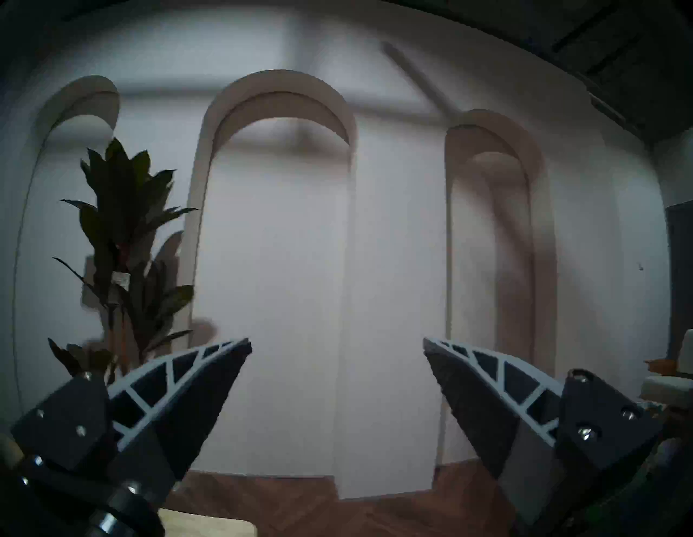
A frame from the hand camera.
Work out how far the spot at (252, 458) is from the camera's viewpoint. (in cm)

Approximately 126.4 cm.

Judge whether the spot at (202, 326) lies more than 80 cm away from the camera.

Yes.

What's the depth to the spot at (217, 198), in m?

Approximately 1.379 m.

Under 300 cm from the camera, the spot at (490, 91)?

Yes.

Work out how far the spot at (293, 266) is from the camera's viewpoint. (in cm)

Approximately 140.1 cm.

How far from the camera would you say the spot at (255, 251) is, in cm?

Approximately 138.0 cm.

